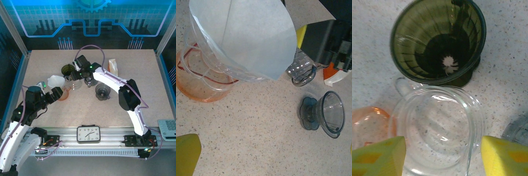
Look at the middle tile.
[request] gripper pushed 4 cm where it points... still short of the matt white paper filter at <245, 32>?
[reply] yes
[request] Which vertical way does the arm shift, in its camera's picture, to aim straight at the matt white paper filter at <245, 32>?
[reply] up
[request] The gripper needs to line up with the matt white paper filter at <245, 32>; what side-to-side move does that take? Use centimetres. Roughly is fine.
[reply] left 3 cm
